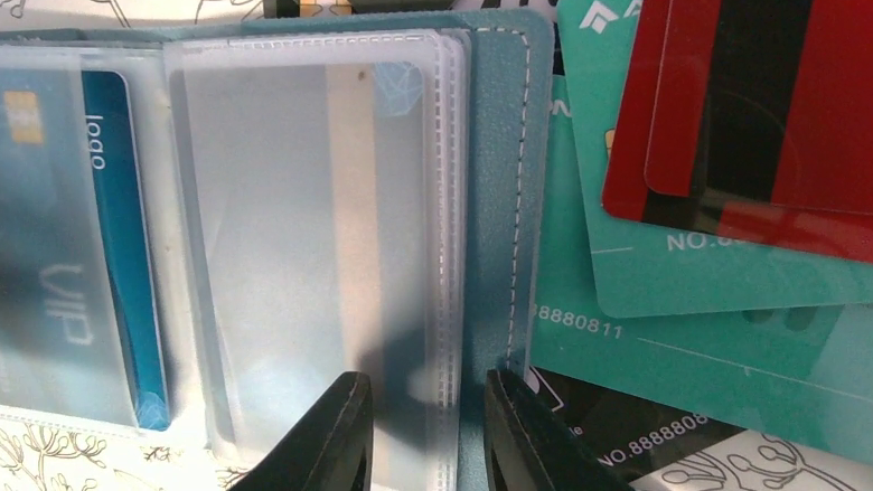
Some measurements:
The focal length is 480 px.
> how far left or right do the fingers have to go to be in line with the red card at (846, 236)
Right: 6.0 centimetres.
> how far left or right do the fingers have to go to be in line with the teal card at (668, 272)
Right: 3.8 centimetres.
> From the gripper's perspective, how far above or below its aim is the red card at (846, 236)?
Up: 4.1 centimetres.
